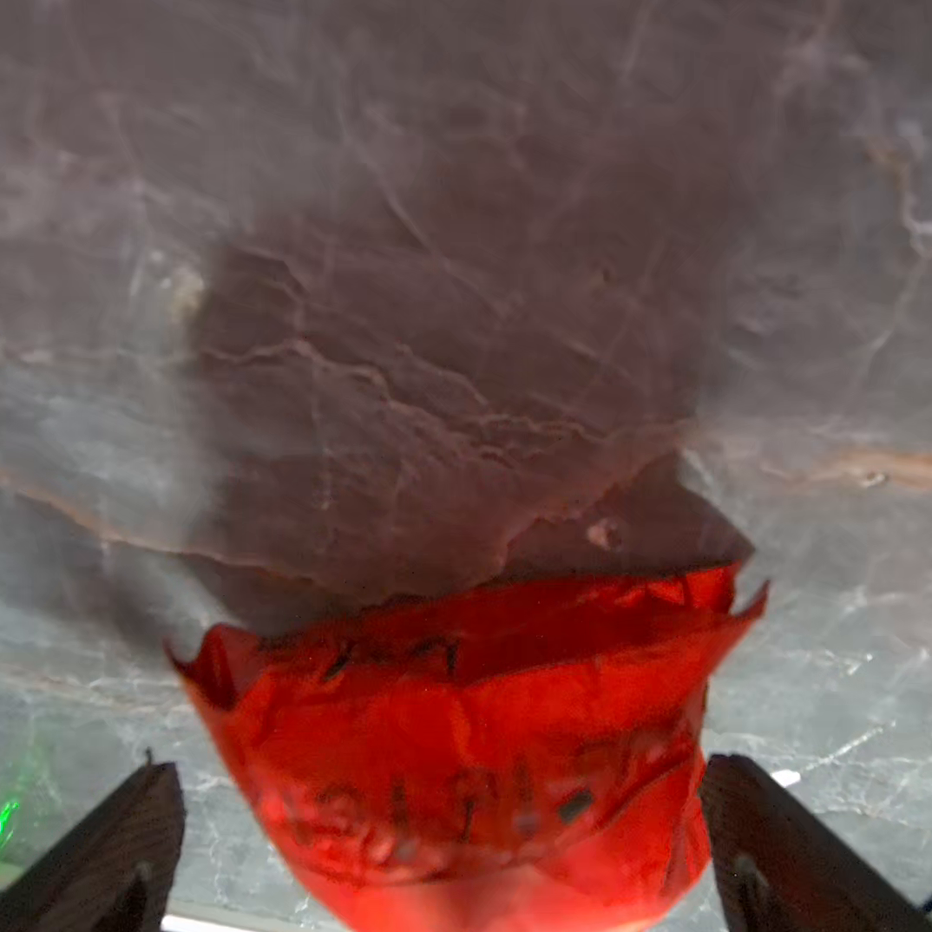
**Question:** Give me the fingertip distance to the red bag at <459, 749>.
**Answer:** Distance is 33 millimeters.

